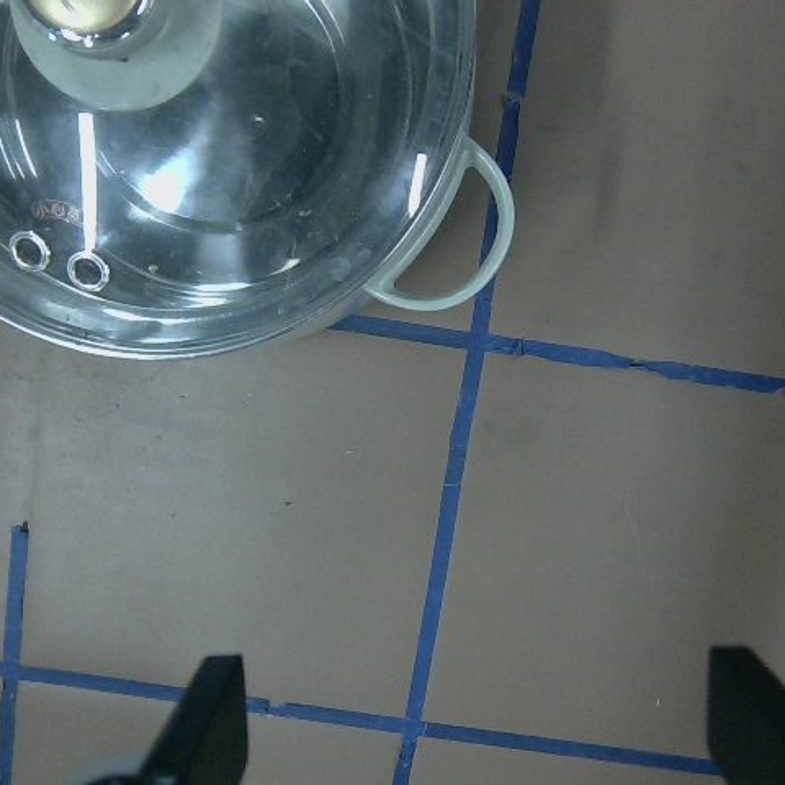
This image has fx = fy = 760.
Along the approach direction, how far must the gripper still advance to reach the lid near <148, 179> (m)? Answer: 0.237m in the pointing direction.
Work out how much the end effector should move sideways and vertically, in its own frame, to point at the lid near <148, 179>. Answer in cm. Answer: You'd move 14.7cm left and 13.9cm up.
